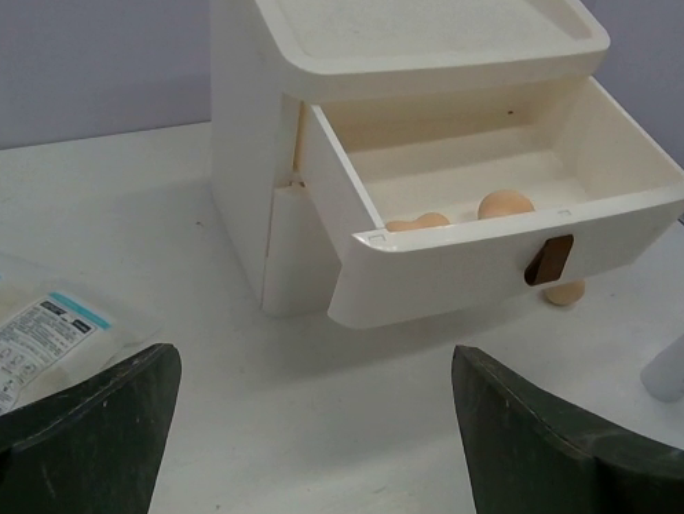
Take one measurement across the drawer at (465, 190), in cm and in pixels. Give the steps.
Real size ≈ 24.8 cm
Opposite edges: (321, 220), (664, 151)
Apparent size = √((664 - 321)² + (220 - 151)²) = 350 px
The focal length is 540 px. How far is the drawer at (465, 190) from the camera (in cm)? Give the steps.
Distance = focal length × real size / apparent size = 540 × 24.8 / 350 = 38.3 cm
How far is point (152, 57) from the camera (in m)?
0.586
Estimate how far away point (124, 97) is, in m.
0.607
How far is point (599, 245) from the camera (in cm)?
36.0
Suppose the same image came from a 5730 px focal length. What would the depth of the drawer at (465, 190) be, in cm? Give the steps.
Distance = focal length × real size / apparent size = 5730 × 24.8 / 350 = 406.0 cm
